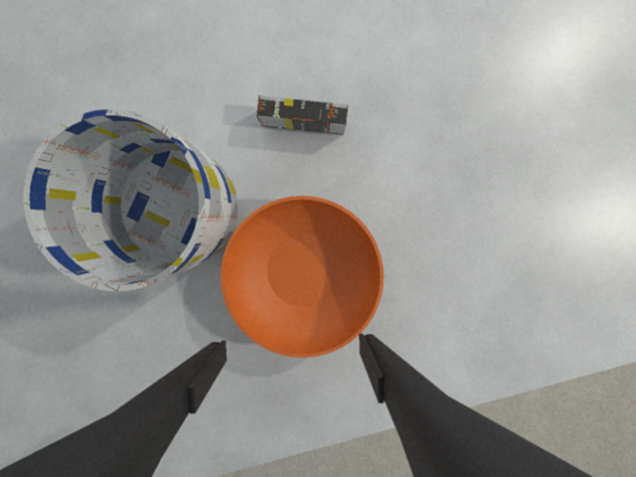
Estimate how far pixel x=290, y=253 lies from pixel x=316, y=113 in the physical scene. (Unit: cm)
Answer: 11.5
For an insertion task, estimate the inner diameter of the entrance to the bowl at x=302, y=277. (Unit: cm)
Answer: 11.8
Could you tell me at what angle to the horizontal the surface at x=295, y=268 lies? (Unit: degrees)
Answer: 0
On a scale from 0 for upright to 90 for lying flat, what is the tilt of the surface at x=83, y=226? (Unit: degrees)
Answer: 1
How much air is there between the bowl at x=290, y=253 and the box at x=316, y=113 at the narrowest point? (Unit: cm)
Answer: 5.7
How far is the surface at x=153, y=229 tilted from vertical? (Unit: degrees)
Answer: 90
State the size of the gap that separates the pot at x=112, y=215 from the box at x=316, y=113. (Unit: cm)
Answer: 4.8
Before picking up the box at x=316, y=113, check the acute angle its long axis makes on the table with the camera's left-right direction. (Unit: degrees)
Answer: 6
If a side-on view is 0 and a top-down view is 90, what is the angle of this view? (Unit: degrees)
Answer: 87
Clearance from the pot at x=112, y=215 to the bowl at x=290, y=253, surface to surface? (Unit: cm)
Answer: 0.7
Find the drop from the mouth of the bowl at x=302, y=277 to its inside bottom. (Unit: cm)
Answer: 3.4
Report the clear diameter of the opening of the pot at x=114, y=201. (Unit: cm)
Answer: 10.0
